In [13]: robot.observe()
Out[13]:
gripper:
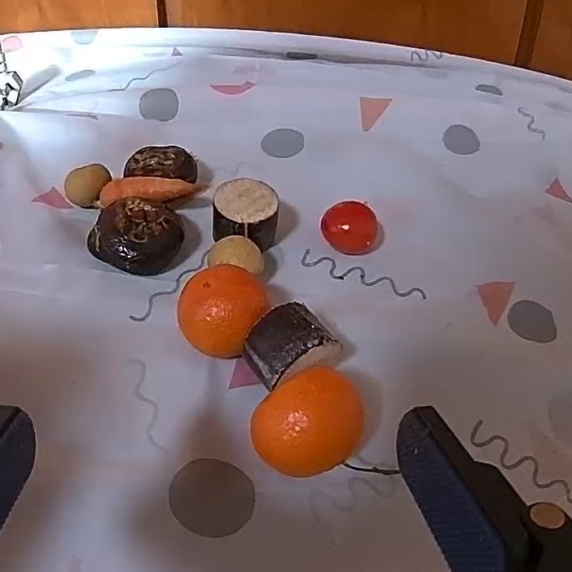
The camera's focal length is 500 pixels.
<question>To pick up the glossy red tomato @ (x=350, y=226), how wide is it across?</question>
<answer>0.031 metres.</answer>
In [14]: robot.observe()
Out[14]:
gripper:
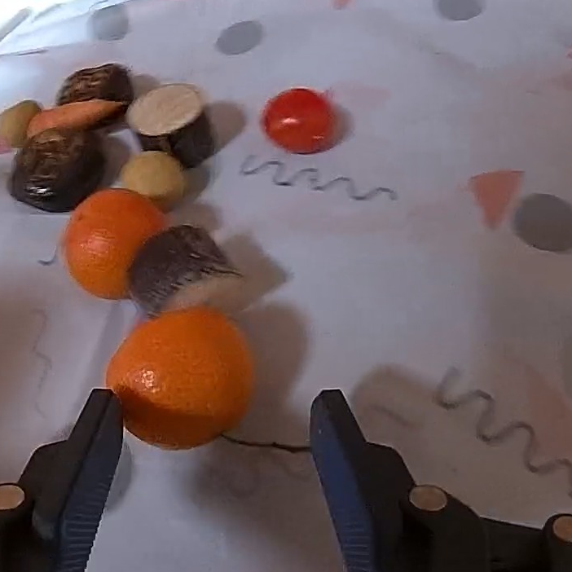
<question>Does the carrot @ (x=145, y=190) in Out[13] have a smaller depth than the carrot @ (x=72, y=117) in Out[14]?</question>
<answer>Nope.</answer>
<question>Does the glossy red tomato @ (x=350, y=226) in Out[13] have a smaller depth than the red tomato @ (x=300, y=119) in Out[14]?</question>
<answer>Nope.</answer>
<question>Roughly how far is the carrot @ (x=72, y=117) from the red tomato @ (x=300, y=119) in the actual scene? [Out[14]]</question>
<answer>0.112 metres.</answer>
